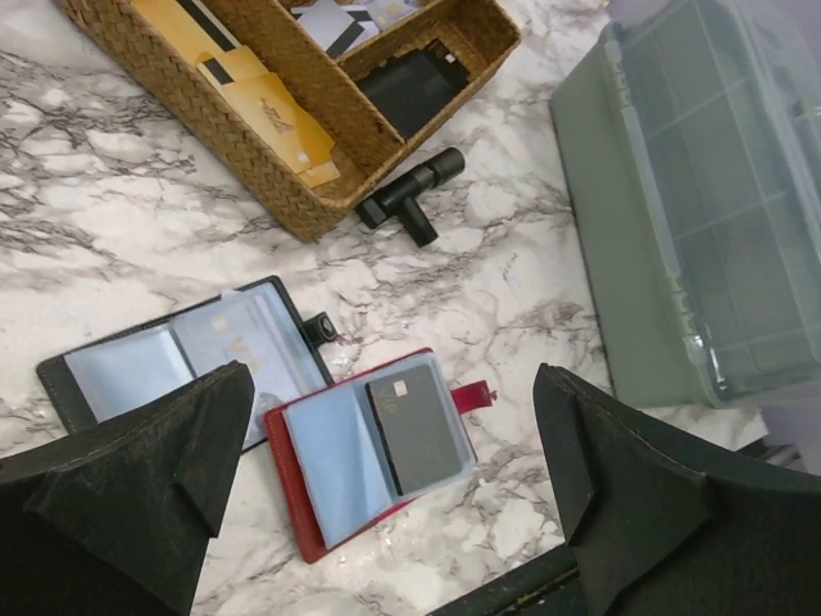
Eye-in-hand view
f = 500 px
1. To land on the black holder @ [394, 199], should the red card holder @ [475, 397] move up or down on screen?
up
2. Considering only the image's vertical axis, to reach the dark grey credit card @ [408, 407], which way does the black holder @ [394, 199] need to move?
down
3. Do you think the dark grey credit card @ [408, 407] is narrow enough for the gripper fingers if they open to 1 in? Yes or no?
no
